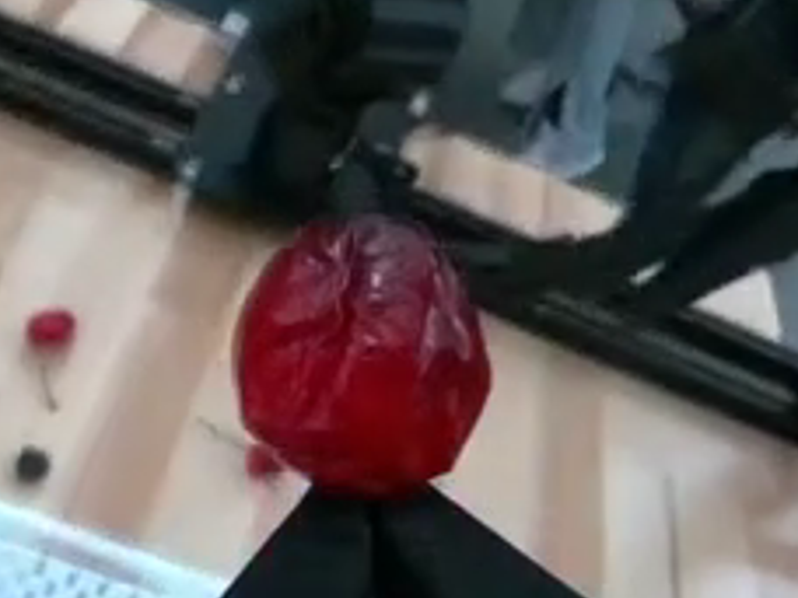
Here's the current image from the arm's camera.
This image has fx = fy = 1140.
Grasp planning: width of the red fruit? Report lengths in cm. Tell me briefly.

Best guess: 2.3 centimetres.

